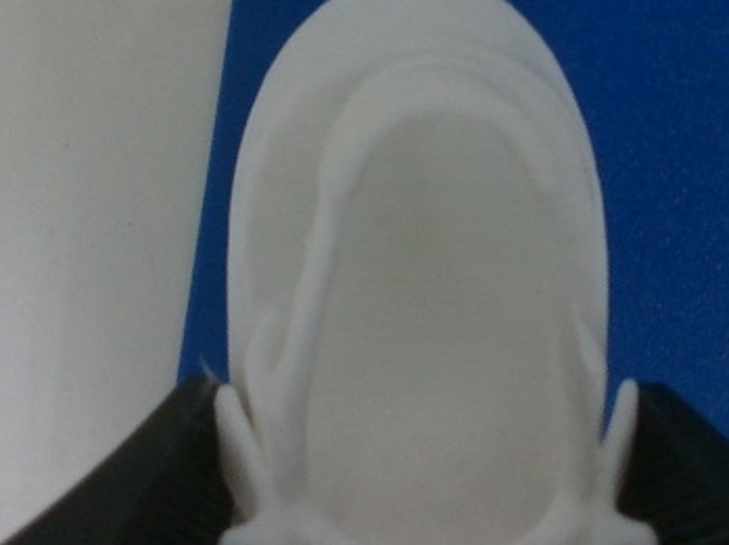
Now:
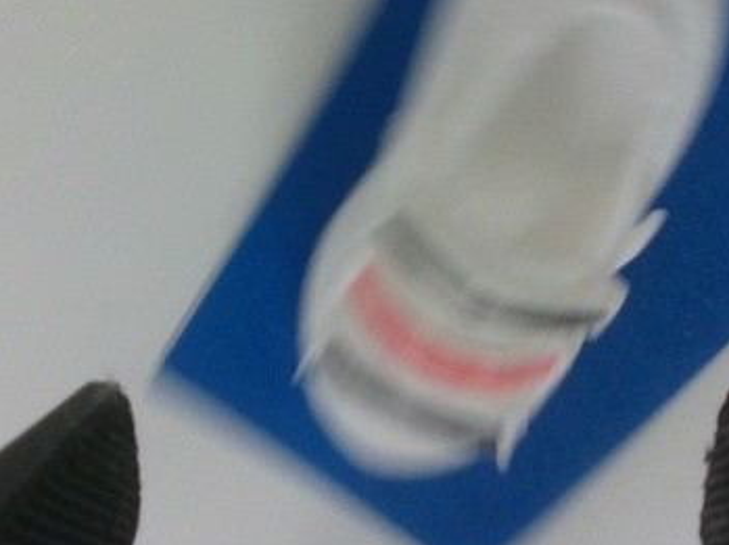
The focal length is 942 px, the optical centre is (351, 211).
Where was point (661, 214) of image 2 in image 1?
moved
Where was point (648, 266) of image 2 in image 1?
moved
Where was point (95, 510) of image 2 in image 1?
on the gripper
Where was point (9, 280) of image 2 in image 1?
out of view
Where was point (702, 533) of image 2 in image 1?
on the gripper
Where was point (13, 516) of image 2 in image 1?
on the gripper
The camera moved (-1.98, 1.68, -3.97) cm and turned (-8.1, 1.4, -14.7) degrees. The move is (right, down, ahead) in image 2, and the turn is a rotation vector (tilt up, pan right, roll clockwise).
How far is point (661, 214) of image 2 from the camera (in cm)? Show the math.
Match in image 1: it moved, so can't triangulate
Depth ≈ 18.9 cm
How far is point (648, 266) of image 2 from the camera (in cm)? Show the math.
Match in image 1: it moved, so can't triangulate
Depth ≈ 19.3 cm
